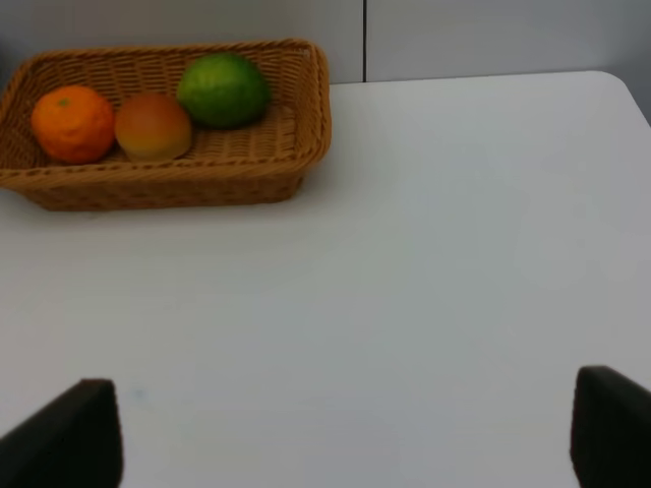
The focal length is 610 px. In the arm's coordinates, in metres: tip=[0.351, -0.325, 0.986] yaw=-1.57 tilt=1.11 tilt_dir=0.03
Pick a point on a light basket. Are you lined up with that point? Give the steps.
Light basket: at (316, 102)
Going straight down, the gripper lands: below the image
Error right in the image ≈ -0.023 m
Error up in the image ≈ 0.393 m
Image right, in the arm's axes = (cos(yaw), sin(yaw)) = (cos(-1.57), sin(-1.57)) = (0.001, -1.000)
Image up, in the arm's axes = (-sin(yaw), cos(yaw)) = (1.000, 0.001)
Move = error right * image right + error up * image up = -0.023 * (0.001, -1.000) + 0.393 * (1.000, 0.001) = (0.393, 0.023) m
Target = tip + move = (0.351, -0.325) + (0.393, 0.023) = (0.744, -0.302) m
Length of the move = sqrt(0.393^2 + 0.023^2) = 0.394 m
Lined up (within 0.02 m)? 0.394 >= 0.02, so no
